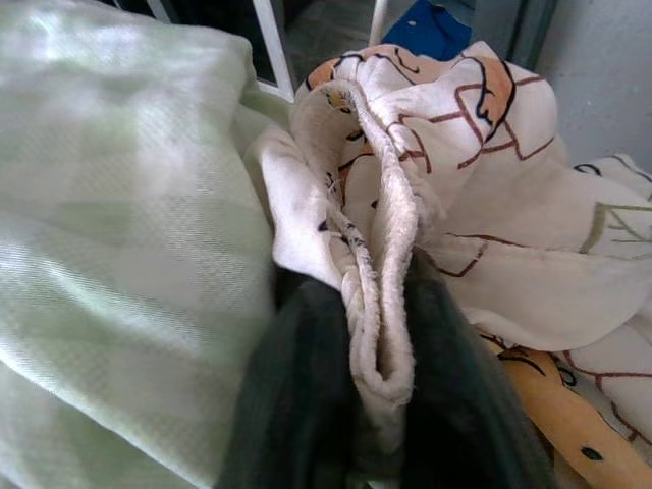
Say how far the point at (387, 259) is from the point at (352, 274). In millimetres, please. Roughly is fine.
6 mm

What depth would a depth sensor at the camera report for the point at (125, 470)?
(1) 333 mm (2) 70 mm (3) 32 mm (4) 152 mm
2

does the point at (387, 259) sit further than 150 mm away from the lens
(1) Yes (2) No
2

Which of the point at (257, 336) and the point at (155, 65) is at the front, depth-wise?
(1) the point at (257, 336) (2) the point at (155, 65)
1

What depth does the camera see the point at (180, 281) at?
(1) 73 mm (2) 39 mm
1

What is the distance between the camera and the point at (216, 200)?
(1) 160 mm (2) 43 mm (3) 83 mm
3

